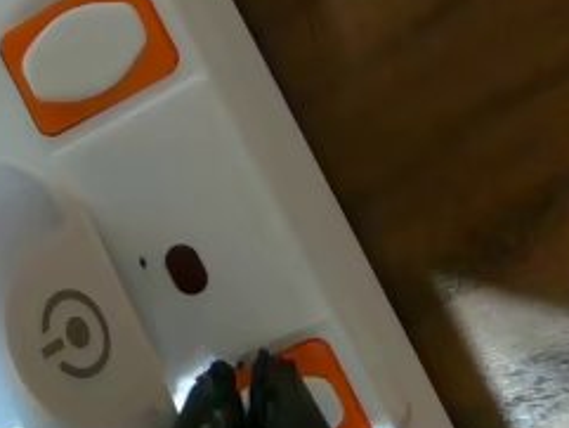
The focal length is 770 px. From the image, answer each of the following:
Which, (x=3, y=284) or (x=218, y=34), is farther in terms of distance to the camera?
(x=218, y=34)

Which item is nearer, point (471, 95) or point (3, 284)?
point (3, 284)

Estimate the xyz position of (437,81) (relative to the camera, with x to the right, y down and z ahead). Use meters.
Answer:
(0.020, -0.018, 0.104)

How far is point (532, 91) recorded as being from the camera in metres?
0.100

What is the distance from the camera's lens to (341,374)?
10.1 cm

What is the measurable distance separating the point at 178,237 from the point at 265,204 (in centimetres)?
1.2

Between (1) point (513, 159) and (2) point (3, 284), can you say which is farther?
(1) point (513, 159)

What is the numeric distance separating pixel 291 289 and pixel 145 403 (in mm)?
24

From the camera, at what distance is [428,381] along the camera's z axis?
0.114 m

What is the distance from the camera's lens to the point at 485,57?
101mm

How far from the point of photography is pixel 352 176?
0.113m

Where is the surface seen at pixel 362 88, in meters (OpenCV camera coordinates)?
(0.011, -0.018, 0.109)

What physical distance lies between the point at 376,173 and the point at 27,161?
4.9 cm

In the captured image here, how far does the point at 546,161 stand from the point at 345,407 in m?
0.041

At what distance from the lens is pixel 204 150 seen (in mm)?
97

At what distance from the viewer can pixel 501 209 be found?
0.348ft

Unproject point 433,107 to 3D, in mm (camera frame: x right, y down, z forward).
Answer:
(20, -15, 106)

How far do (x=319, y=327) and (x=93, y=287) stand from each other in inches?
1.20

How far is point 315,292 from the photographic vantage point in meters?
0.099

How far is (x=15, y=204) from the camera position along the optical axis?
81 mm

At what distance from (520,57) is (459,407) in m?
0.052
